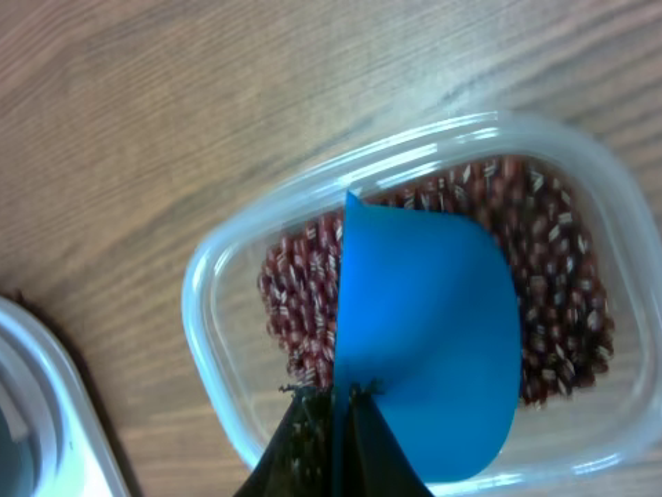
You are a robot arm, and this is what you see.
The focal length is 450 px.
- Compared with the surface at [327, 89], is the surface at [466, 176] farther from the camera? Answer yes or no.
- no
- In this image, is the surface at [523, 203] over 4.5in away from the camera? Answer yes or no.
- yes
- Does the surface at [112, 177] fall at a range of less than 6in from the camera? Answer yes or no.
- no
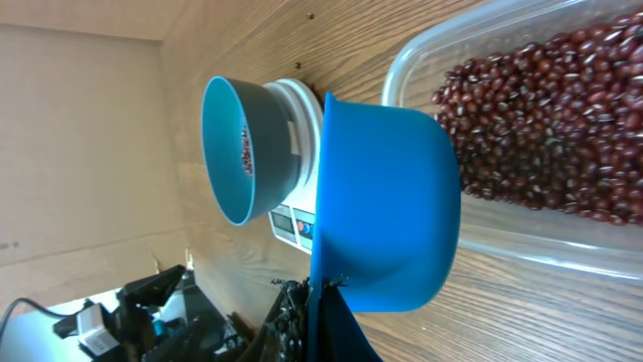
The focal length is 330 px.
- Compared with the surface at [543, 254], is the surface at [210, 150] farther from the camera? Answer yes or no.
- yes
- In this image, is the surface at [125, 258] over 20in away from the camera? Answer yes or no.
- yes
- Does the surface at [415, 19] fall at a range of less than 7in from the camera? Answer yes or no.
- no
